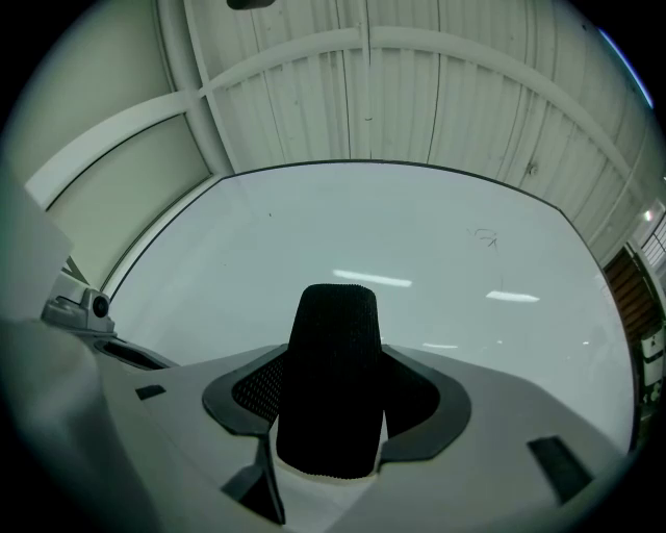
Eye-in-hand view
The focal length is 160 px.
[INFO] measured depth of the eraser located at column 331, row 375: 7.9 centimetres
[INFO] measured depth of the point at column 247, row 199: 30.2 centimetres
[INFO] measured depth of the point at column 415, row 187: 25.1 centimetres
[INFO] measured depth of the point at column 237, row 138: 116.9 centimetres
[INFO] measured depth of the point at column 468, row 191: 23.8 centimetres
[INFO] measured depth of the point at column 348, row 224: 20.4 centimetres
